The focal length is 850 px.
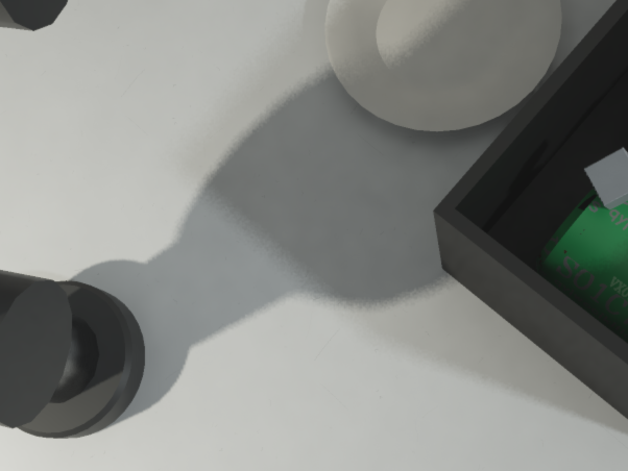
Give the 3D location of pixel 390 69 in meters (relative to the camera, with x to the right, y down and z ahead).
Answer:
(0.063, -0.137, 0.695)

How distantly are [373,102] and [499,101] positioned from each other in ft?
0.321

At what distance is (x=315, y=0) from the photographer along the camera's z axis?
72.6 cm

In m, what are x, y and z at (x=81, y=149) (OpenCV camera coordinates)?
(-0.201, -0.075, 0.732)

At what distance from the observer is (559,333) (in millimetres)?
521

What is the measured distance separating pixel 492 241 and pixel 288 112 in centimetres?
27.9

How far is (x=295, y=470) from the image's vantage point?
0.636 m

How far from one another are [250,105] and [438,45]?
163 millimetres

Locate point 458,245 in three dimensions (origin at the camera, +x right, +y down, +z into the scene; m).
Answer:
(0.089, 0.006, 0.522)

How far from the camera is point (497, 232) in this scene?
0.648 m

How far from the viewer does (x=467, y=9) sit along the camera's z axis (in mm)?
695

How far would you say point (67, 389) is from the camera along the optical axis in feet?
2.030

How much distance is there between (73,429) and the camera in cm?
63.8

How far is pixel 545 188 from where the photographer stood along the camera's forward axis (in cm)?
65.0

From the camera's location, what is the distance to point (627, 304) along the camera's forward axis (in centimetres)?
54.7
